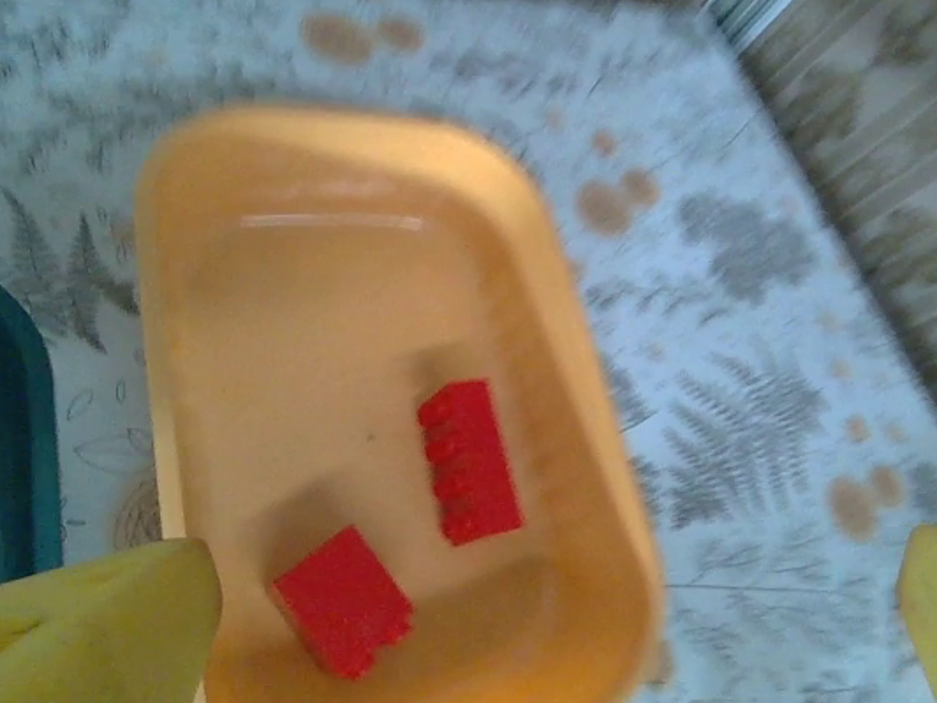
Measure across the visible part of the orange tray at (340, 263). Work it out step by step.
True span: about 16.2 cm
Edges: (155, 445), (609, 402)
Apparent span = sqrt((609 - 155)^2 + (445 - 402)^2) = 456 px
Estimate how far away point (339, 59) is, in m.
0.376
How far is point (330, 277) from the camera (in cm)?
31.3
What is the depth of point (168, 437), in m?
0.200
